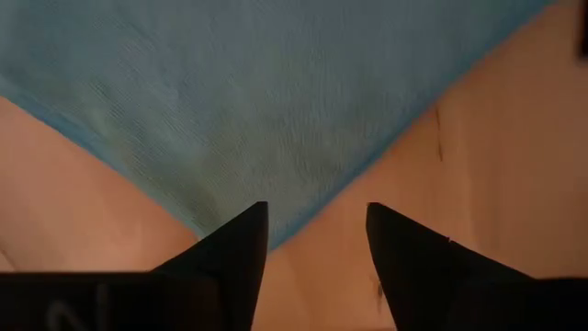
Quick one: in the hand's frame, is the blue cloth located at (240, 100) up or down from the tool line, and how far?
0.039 m up.
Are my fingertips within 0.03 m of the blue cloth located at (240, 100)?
No.
